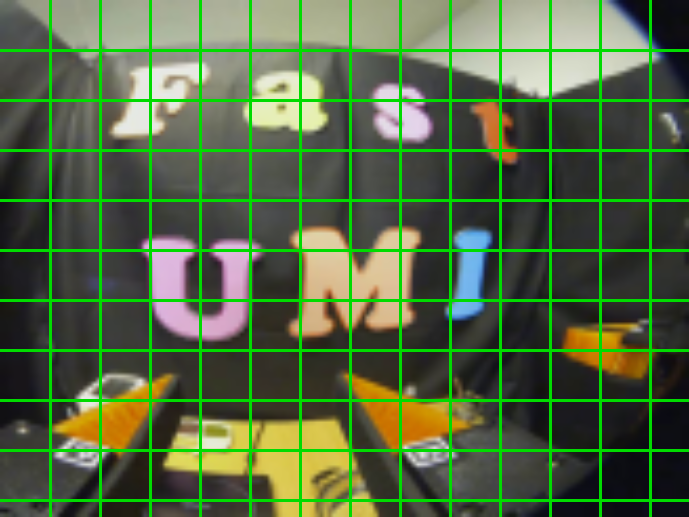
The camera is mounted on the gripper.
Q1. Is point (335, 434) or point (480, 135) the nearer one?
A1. Point (335, 434).

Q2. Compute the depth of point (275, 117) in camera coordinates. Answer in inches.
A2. ~29.3 inches.

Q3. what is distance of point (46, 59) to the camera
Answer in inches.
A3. ~15.6 inches.

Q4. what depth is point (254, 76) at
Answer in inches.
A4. ~29.0 inches.

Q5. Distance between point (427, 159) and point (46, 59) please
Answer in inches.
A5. ~50.9 inches.

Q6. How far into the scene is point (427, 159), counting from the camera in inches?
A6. ~33.6 inches.

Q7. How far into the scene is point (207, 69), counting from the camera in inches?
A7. ~27.4 inches.

